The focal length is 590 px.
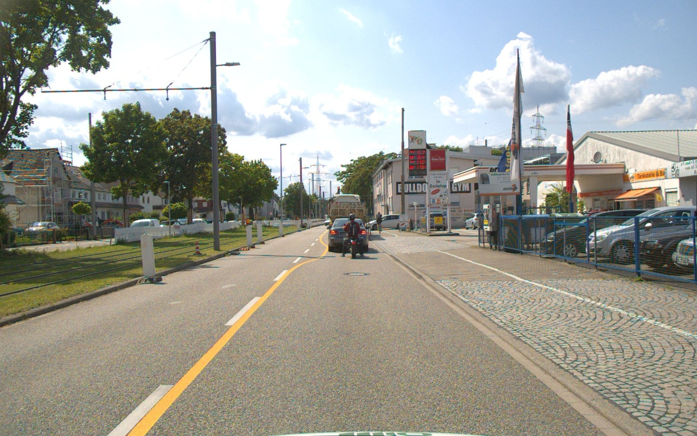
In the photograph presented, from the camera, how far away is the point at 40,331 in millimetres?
8546

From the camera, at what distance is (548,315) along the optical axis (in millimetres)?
8649

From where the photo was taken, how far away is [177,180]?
5522 cm

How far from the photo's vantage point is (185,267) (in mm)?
19570

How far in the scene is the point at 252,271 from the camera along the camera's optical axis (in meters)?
17.4

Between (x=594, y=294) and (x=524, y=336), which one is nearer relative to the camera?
(x=524, y=336)

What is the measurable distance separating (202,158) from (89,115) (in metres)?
10.5

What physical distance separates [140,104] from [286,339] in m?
38.8

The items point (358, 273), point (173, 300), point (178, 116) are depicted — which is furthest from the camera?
point (178, 116)

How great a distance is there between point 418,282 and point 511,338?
6629mm

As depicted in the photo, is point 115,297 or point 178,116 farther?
point 178,116

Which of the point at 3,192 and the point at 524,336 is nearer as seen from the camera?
the point at 524,336

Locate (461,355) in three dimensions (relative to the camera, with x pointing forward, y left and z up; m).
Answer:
(6.40, -1.18, -1.47)

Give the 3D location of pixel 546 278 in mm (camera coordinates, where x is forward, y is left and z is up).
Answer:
(13424, -4402, -1394)

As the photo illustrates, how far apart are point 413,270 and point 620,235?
226 inches

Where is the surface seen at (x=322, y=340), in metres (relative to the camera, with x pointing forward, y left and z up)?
(7.22, 0.39, -1.48)

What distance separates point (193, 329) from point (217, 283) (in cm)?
625

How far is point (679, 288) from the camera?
10673mm

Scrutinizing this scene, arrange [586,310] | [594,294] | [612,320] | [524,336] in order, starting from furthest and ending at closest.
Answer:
1. [594,294]
2. [586,310]
3. [612,320]
4. [524,336]

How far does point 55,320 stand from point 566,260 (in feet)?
42.6

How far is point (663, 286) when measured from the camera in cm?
1113

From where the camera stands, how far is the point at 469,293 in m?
11.6

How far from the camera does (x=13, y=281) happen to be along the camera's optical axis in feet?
54.3
